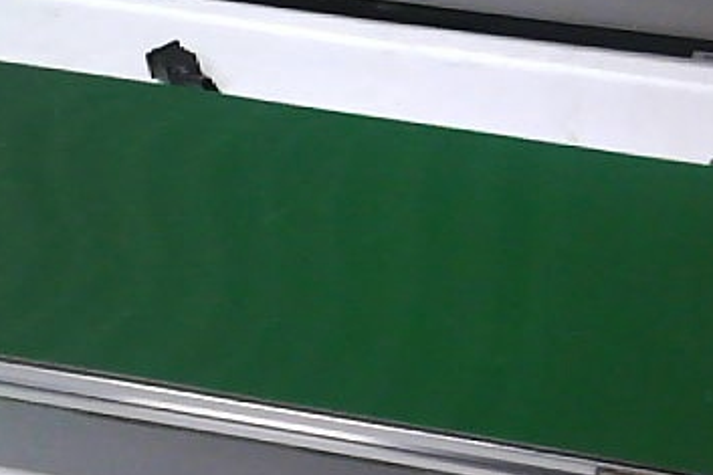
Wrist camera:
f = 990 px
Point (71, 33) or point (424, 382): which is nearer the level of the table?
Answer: point (71, 33)
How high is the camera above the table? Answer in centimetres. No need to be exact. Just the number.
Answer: 33
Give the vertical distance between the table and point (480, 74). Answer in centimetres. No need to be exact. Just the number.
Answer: 0
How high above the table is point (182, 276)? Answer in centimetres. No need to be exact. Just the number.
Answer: 7
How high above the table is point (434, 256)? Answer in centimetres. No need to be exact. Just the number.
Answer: 7
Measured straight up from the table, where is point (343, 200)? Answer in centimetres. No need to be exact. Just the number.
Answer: 7
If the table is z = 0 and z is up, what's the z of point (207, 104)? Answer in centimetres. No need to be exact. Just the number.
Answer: 7
